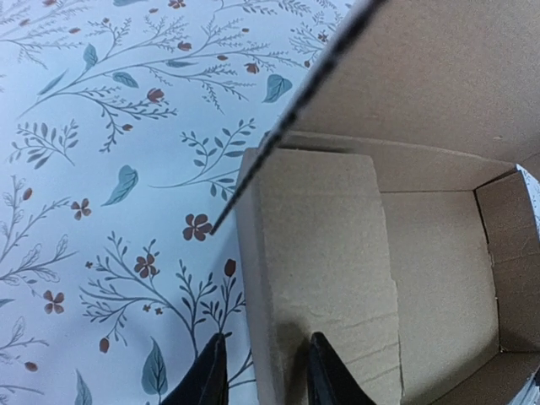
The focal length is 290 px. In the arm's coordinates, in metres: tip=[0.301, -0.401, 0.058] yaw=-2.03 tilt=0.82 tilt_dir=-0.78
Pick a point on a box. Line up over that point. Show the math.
Box: pixel (435, 214)
Where the gripper would land: (268, 347)
Offset right in the image ~ 0.163 m
Offset up in the image ~ 0.076 m
Image right, in the arm's axes = (cos(yaw), sin(yaw)) = (cos(-2.03), sin(-2.03)) = (-0.443, -0.896)
Image up, in the arm's axes = (-sin(yaw), cos(yaw)) = (0.896, -0.443)
Move = offset right * image right + offset up * image up = 0.163 * (-0.443, -0.896) + 0.076 * (0.896, -0.443) = (-0.004, -0.180) m
New position = tip + move = (0.301, -0.401) + (-0.004, -0.180) = (0.297, -0.581) m
Distance to move = sqrt((-0.004)**2 + (-0.180)**2) = 0.180 m
Already lined up (within 0.02 m)? 0.180 >= 0.02, so no
